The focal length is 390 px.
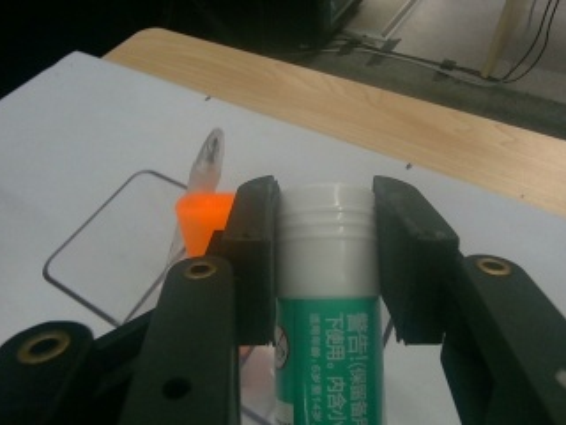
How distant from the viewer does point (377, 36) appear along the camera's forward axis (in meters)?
1.651

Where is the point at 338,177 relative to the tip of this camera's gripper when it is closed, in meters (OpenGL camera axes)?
(0.030, 0.033, -0.183)

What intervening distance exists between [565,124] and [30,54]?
5.298ft

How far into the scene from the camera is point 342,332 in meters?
0.085

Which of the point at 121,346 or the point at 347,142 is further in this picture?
the point at 347,142

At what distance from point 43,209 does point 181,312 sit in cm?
30.4

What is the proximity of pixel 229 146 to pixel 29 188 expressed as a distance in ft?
0.557

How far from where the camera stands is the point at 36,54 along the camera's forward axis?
103.7cm

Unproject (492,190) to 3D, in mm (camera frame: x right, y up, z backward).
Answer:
(165, 17, -296)

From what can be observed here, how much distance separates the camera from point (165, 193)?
181 millimetres

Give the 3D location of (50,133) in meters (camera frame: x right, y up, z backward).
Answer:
(-0.218, 0.074, -0.367)

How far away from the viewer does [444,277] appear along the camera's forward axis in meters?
0.075

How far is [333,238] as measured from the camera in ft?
0.294

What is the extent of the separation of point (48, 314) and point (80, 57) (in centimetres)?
31.3

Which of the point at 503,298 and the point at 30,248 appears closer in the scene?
the point at 503,298

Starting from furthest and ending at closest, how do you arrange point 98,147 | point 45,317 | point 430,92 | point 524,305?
point 430,92, point 98,147, point 45,317, point 524,305

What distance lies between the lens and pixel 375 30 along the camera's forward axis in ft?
5.506

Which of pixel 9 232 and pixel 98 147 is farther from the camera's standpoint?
pixel 98 147

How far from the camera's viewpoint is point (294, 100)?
0.388m

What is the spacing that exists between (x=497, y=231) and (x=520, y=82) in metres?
1.433

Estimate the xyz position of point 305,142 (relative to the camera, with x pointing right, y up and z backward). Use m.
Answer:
(0.019, 0.058, -0.321)

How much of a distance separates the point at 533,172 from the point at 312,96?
0.210 metres

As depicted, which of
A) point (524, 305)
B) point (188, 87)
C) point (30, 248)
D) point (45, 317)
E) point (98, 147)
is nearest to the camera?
point (524, 305)

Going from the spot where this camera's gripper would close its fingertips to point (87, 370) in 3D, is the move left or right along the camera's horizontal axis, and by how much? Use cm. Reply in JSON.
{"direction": "left", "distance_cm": 4.2}

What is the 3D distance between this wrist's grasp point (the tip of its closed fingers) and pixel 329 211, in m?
0.022

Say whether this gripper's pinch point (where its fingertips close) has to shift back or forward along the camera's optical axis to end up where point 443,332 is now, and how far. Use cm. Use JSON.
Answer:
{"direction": "back", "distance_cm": 3.4}

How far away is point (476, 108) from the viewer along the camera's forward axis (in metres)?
1.317
